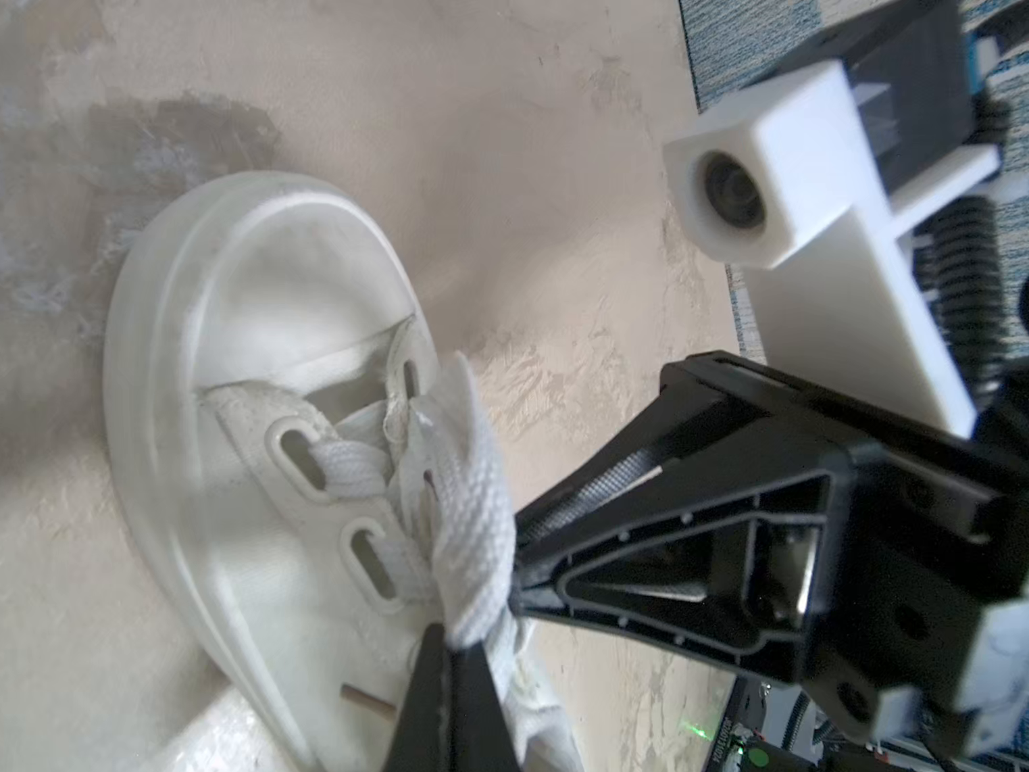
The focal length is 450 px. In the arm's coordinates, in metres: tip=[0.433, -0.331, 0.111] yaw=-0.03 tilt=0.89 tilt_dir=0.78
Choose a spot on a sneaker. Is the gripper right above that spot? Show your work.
Sneaker: pixel (265, 281)
Going straight down, the gripper lands at: (388, 625)
Error right in the image ~ -0.027 m
Error up in the image ~ 0.079 m
Image right, in the arm's axes = (cos(yaw), sin(yaw)) = (cos(-0.03), sin(-0.03)) = (1.000, -0.030)
Image up, in the arm's axes = (-sin(yaw), cos(yaw)) = (0.030, 1.000)
Move = error right * image right + error up * image up = -0.027 * (1.000, -0.030) + 0.079 * (0.030, 1.000) = (-0.025, 0.080) m
New position = tip + move = (0.433, -0.331) + (-0.025, 0.080) = (0.408, -0.251) m
Distance to move = sqrt((-0.025)**2 + 0.080**2) = 0.084 m
Lined up (within 0.02 m)? 0.084 >= 0.02, so no
